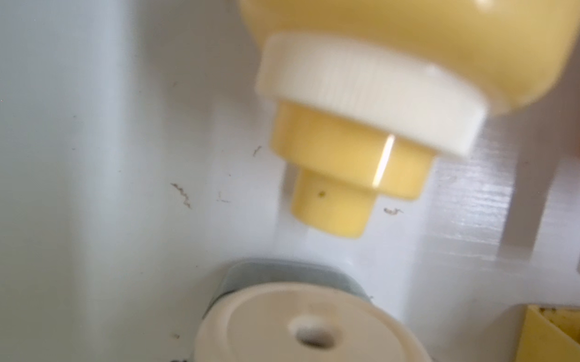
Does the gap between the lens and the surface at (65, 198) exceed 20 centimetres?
No.

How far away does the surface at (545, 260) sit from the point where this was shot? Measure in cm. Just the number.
11.4

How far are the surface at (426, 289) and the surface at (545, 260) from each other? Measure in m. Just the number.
0.045

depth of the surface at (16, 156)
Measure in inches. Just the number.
4.6

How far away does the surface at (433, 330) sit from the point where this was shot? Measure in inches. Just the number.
4.7

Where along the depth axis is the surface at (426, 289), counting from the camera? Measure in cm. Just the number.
11.7

